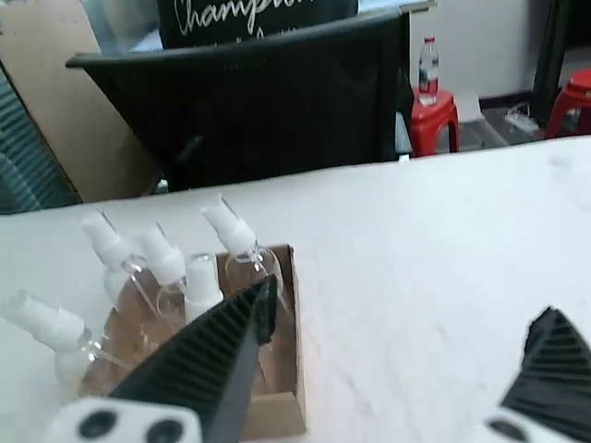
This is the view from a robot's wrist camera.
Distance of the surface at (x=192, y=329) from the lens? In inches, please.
The depth is 4.0 inches.
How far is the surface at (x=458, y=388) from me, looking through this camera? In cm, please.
About 30.8 centimetres from the camera.
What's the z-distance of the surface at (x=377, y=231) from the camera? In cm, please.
Approximately 45.5 centimetres.
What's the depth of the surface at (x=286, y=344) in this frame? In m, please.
0.357 metres.
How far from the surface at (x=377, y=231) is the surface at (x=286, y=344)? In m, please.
Estimated: 0.167 metres.
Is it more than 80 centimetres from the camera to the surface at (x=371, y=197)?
no
